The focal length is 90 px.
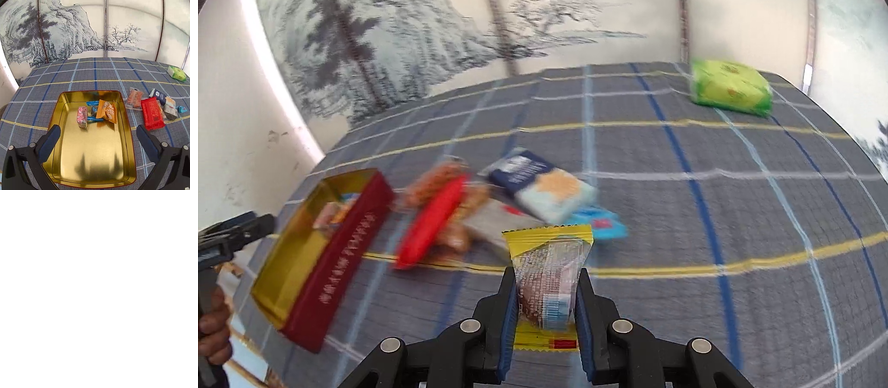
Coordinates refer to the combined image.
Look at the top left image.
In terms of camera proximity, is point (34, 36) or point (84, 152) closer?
point (84, 152)

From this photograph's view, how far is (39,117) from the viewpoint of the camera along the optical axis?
0.25 metres

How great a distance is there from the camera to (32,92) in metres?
0.35

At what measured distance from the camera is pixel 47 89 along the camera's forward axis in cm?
35.6

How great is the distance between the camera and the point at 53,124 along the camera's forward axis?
7.91 inches

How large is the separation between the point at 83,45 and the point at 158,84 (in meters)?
0.59

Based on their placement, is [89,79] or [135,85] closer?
[135,85]

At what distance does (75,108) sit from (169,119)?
1.039 ft

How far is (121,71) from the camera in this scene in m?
0.44

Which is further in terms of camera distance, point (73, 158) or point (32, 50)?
point (32, 50)

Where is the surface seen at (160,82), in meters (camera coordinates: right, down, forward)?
(0.331, -0.070, 0.371)

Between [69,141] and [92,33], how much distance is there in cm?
69.1

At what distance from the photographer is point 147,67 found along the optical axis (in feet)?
1.59

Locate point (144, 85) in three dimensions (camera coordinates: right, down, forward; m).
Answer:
(0.214, -0.042, 0.349)

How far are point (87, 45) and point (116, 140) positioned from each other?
2.214ft

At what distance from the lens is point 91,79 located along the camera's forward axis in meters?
0.39

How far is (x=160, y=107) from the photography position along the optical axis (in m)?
0.23
